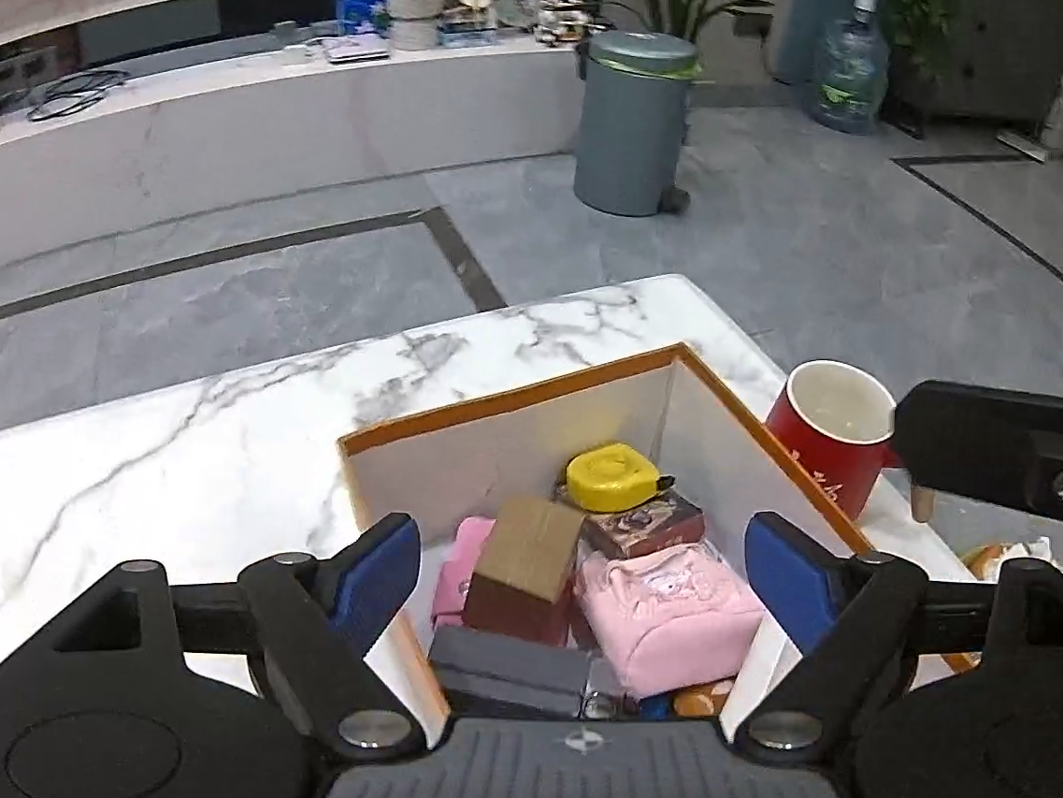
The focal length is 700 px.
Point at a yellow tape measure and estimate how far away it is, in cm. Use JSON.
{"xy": [614, 478], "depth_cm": 37.3}
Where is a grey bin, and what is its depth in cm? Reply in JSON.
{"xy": [638, 127], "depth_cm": 135.3}
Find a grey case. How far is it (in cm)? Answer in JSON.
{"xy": [507, 670], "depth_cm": 27.4}
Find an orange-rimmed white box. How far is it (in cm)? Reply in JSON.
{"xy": [525, 394], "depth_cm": 35.2}
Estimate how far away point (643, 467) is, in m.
0.384
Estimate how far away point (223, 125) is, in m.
1.280
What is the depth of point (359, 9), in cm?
143.4
